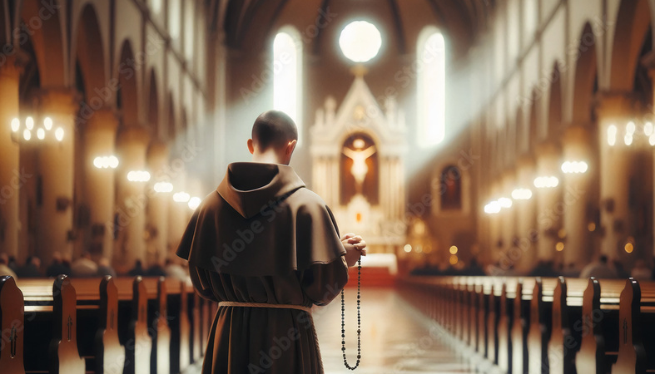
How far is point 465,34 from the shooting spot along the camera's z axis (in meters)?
33.0

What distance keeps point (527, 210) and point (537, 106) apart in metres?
3.26

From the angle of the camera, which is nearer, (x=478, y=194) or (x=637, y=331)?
(x=637, y=331)

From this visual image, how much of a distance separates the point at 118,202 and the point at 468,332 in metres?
11.6

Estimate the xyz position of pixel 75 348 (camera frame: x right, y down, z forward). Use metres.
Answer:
(-1.48, 0.95, 4.60)

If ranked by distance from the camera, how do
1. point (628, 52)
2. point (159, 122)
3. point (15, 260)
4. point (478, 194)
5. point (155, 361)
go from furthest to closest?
point (478, 194) → point (159, 122) → point (628, 52) → point (15, 260) → point (155, 361)

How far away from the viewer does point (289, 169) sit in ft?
9.73

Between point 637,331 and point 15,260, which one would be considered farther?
point 15,260

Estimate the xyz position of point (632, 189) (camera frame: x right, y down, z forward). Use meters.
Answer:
(7.61, 0.07, 19.37)

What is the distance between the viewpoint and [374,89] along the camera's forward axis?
33.4 metres

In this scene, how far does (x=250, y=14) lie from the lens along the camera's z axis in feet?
108

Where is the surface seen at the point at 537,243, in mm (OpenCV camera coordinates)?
(5971, 1599, 22163)

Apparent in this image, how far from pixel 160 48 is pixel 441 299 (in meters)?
11.4

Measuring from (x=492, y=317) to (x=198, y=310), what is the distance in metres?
3.22

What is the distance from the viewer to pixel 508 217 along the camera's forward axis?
25878 mm

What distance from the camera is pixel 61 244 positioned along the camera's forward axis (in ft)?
46.5

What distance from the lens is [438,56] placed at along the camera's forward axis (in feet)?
109

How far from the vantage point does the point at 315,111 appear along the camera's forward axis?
3343cm

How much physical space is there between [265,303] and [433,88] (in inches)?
1226

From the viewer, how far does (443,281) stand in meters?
14.5

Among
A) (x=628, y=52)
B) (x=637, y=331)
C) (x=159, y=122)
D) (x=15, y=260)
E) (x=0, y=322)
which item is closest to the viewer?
(x=0, y=322)

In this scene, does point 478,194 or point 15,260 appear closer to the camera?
point 15,260

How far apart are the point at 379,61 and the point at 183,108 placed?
1164 centimetres
